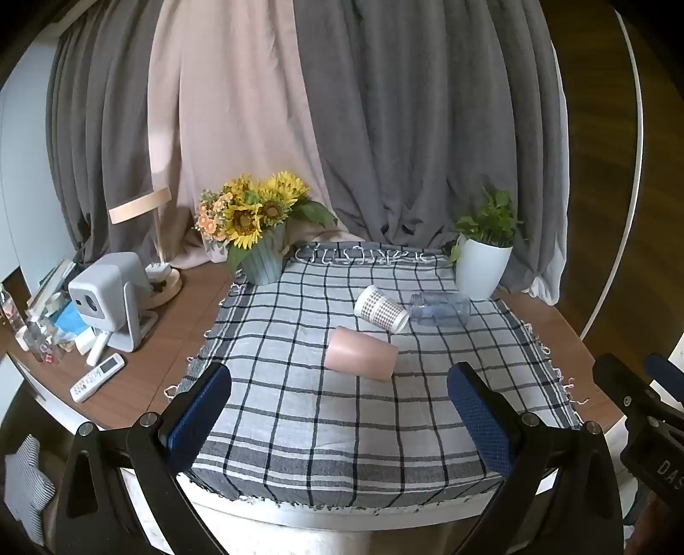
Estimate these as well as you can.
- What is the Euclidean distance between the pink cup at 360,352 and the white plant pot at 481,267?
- 371 mm
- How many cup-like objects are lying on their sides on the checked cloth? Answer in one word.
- Three
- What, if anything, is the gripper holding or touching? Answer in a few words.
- Nothing, the gripper is empty
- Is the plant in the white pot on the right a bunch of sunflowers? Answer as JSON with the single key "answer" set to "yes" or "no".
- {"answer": "no"}
